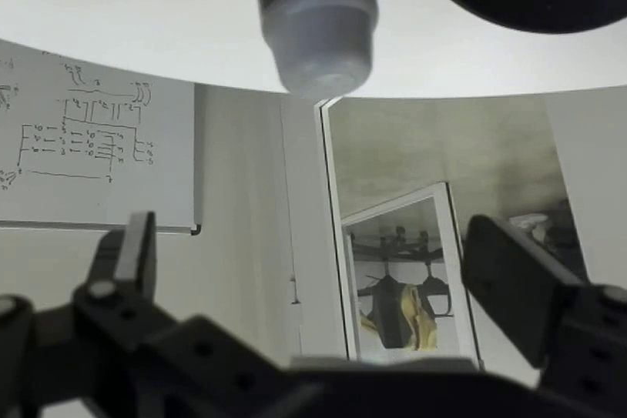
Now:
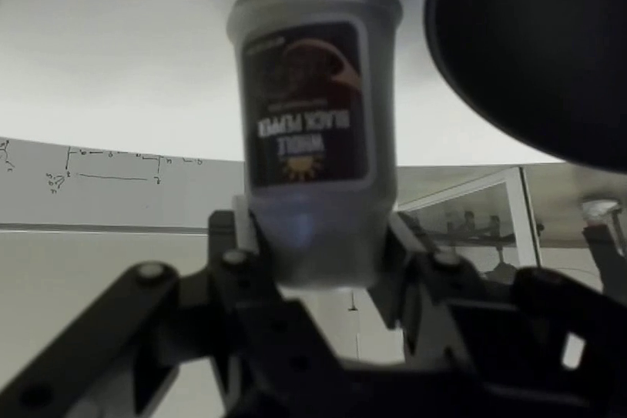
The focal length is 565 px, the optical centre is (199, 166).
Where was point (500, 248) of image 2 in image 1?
[428, 263]
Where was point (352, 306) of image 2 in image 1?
[296, 300]
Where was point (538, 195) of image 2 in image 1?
[463, 209]
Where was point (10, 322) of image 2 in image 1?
out of view
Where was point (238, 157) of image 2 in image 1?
[219, 82]
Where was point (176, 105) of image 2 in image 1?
[180, 10]
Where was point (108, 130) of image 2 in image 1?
[115, 39]
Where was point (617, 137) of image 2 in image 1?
[517, 0]
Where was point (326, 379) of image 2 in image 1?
on the gripper
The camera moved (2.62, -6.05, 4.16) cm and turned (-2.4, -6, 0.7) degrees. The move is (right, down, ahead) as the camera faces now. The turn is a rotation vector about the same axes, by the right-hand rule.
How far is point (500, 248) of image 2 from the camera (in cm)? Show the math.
In image 1: (428, 263)
Lens distortion: small
With the camera's turn undone = (428, 263) rotated by (2.4, 6, -0.7) degrees = (500, 240)
Shift in y = 240 − 248 = -8 px, too small to triangulate
Depth ≈ 376.3 cm
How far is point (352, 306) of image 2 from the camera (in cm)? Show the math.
In image 1: (296, 300)
Lens distortion: small
With the camera's turn undone = (296, 300) rotated by (2.4, 6, -0.7) degrees = (359, 277)
Shift in y = 277 − 306 = -29 px
Pixels from centre = 277 − 166 = 111 px
Depth = (focal length × move down − pixels from centre × move ahead) ÷ shift = (565 × (-6.05) − 111 × 4.16) ÷ (-29) = (-3418.25 − 461.76) ÷ (-29) = -3880.01 ÷ (-29) = 133.8 cm
